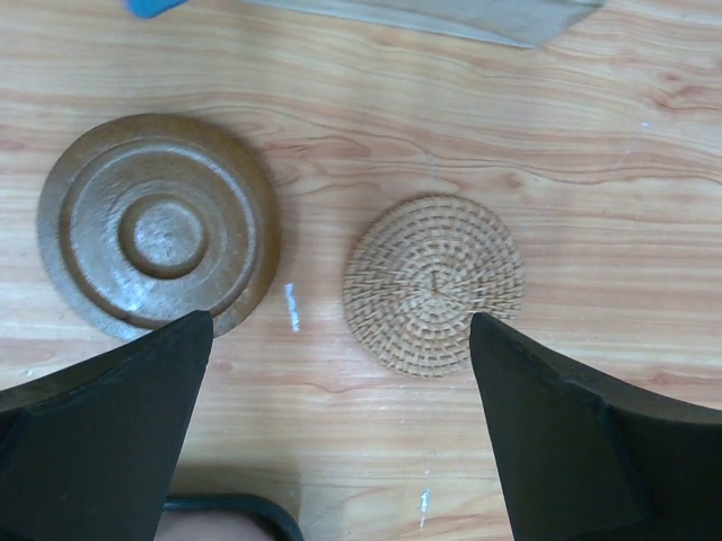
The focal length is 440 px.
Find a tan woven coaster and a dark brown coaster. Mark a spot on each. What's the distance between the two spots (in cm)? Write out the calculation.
Tan woven coaster: at (440, 262), depth ≈ 23.2 cm
Dark brown coaster: at (159, 216), depth ≈ 20.6 cm
Gap across the image ≈ 13.9 cm
Depth gap = 23.2 - 20.6 = 2.6 cm
Straight-line distance = sqrt(gap across the image^2 + depth gap^2) = sqrt(13.9^2 + 2.6^2) = 14.1 cm
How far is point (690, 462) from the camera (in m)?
0.053
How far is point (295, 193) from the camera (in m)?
0.220
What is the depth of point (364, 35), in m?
0.213
